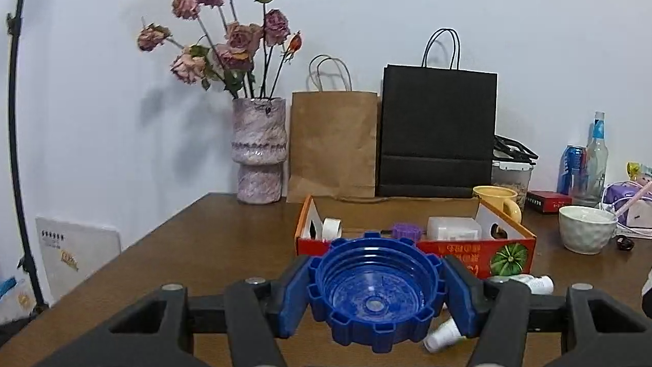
### How broad is the large blue ridged cap @ (374, 289)? Tell me briefly.
Something like 5cm.

### How far off is the large blue ridged cap @ (374, 289) from whoever took this picture? Tell me briefly.
It's roughly 14cm from the lens.

